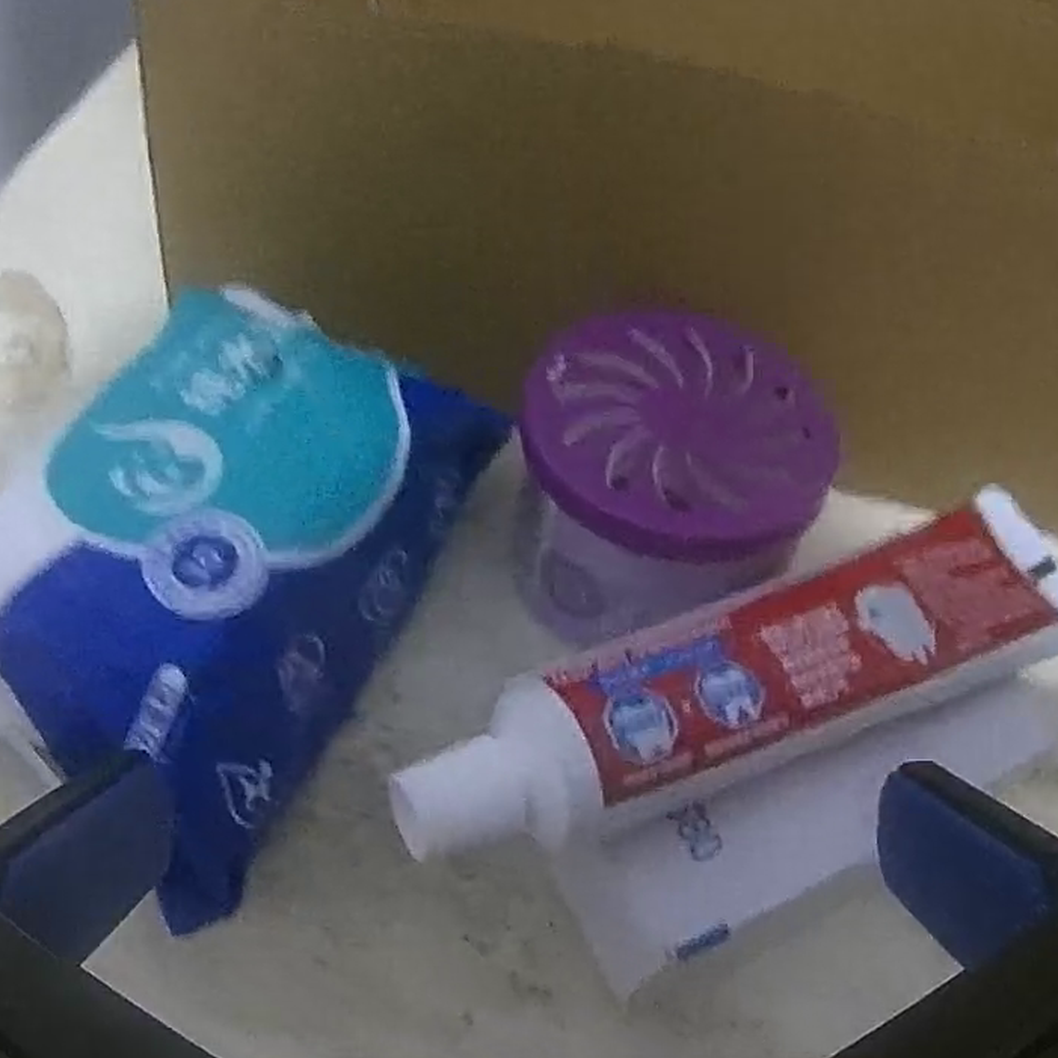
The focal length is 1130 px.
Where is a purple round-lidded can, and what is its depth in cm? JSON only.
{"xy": [676, 445], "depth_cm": 21.5}
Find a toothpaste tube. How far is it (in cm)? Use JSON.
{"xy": [728, 692], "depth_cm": 17.9}
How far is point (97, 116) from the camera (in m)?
0.377
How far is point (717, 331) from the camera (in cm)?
23.7
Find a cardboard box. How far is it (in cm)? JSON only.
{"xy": [518, 58], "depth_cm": 21.3}
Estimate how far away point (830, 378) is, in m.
0.260
